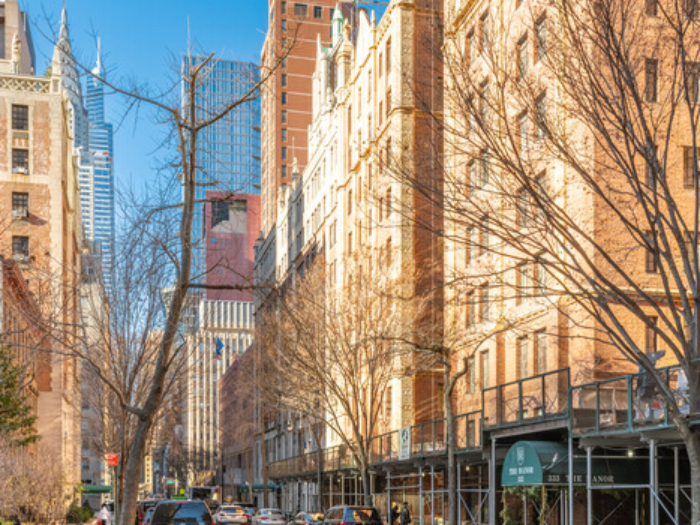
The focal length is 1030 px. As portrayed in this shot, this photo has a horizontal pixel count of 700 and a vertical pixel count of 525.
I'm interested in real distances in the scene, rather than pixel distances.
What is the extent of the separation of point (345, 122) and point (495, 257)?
1225 inches

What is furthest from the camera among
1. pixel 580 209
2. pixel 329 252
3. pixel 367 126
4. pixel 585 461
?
pixel 329 252

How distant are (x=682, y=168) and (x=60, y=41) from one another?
929 inches

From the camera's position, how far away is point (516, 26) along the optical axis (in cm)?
3824

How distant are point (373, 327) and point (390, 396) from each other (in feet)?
46.8

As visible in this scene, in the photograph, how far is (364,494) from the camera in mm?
44276

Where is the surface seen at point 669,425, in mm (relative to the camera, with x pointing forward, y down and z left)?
(20654, 3247, -6378)

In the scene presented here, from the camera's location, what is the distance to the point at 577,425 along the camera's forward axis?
24990mm

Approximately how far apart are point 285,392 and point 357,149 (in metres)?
17.0

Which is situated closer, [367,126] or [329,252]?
[367,126]

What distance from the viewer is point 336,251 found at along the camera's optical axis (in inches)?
2761

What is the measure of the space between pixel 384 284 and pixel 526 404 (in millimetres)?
17221

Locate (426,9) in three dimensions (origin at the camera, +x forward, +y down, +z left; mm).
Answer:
(55314, -13595, -4116)

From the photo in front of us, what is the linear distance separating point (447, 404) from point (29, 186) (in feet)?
141

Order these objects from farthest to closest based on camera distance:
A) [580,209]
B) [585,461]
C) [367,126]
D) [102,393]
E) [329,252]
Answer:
[329,252] → [367,126] → [102,393] → [580,209] → [585,461]

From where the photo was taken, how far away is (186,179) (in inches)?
619

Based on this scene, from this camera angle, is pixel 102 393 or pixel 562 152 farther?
pixel 102 393

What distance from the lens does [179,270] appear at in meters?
16.5

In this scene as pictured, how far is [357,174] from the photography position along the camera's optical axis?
211ft

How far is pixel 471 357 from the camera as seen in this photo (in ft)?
146

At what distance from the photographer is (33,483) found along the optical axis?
32.5m

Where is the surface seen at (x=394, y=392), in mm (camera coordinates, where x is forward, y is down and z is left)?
(54229, 6783, -2357)

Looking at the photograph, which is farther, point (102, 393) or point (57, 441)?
point (57, 441)
